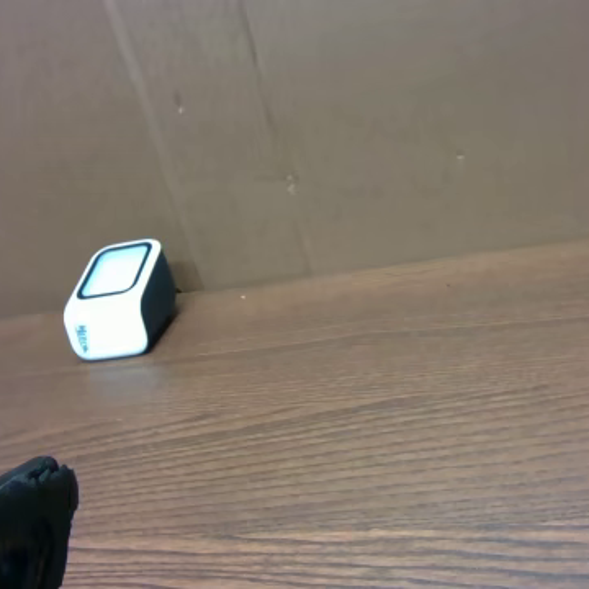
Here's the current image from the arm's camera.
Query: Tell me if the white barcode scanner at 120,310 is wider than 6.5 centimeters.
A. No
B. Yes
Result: B
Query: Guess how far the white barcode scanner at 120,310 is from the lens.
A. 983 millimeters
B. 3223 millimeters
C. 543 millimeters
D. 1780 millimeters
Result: C
